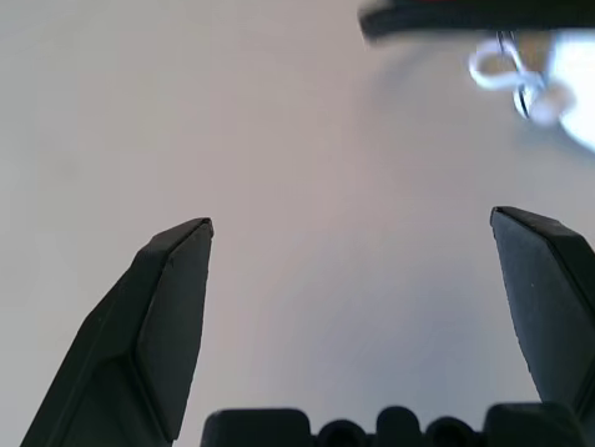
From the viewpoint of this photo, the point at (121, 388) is 83 millimetres away.
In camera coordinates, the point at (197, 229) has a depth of 120 millimetres.
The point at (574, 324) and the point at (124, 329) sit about 77 millimetres from each other.
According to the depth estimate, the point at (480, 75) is 259 millimetres from the camera.
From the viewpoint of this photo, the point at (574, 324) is 83 millimetres away.
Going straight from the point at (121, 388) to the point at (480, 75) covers 242 millimetres.
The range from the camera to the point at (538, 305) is 97 millimetres.
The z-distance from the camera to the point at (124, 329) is 85 millimetres.
